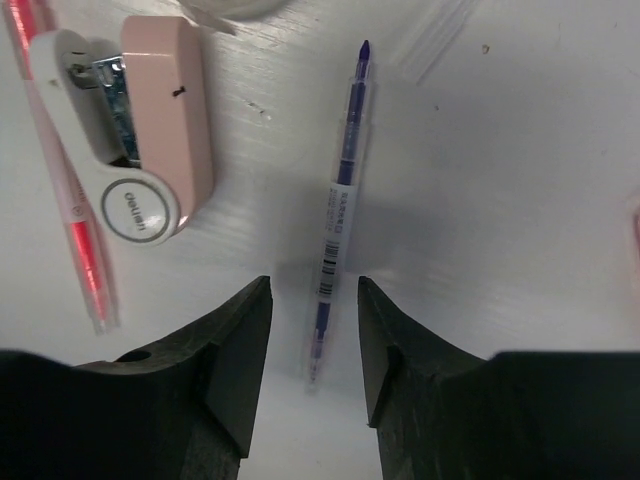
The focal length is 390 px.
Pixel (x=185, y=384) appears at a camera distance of 64 millimeters.
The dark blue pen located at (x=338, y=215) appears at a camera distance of 149 millimeters.
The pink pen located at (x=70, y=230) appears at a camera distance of 146 millimeters.
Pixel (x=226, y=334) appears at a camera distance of 90 millimeters.
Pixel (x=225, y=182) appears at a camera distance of 144 millimeters.
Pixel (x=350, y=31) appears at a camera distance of 124 millimeters.
